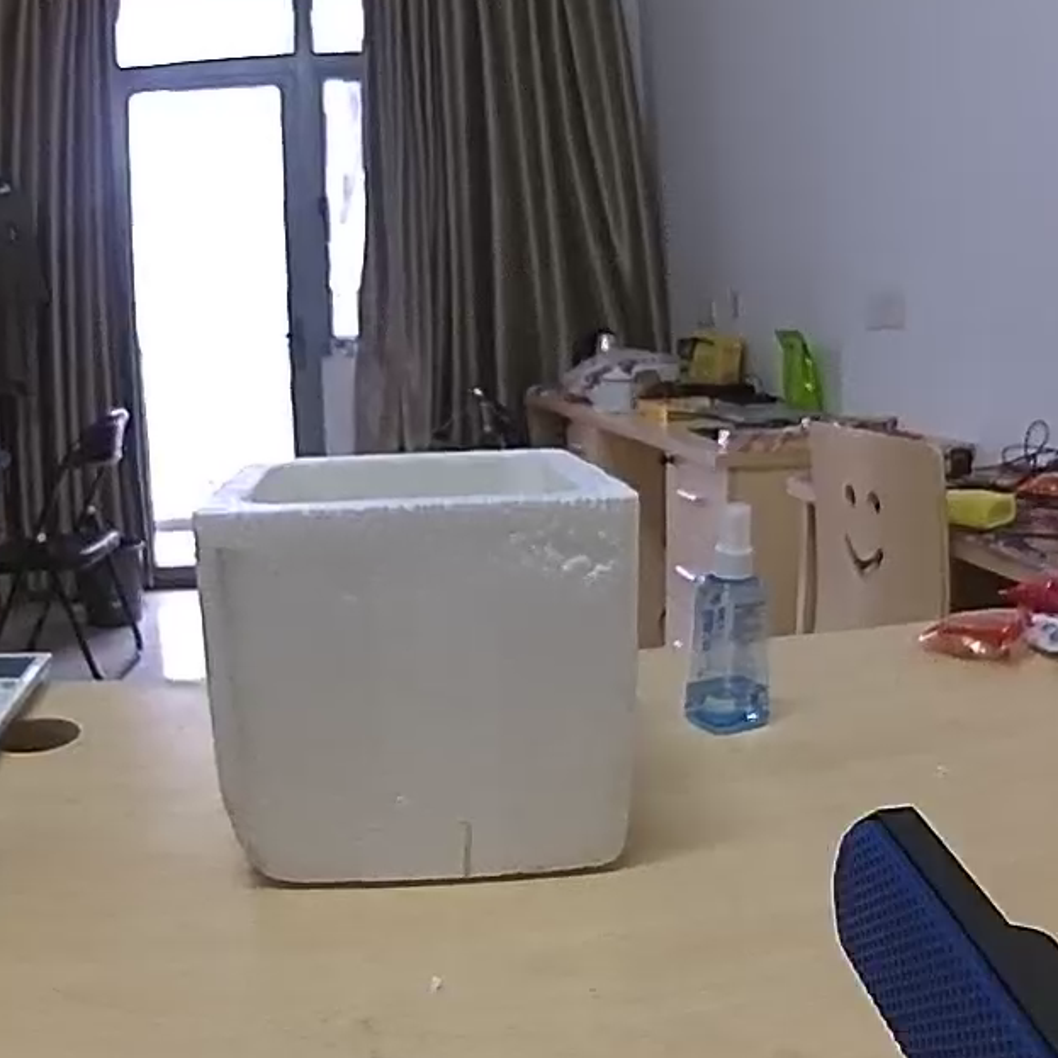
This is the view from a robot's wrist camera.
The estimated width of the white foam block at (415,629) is 16.9 cm.
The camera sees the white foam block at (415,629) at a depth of 40.2 cm.
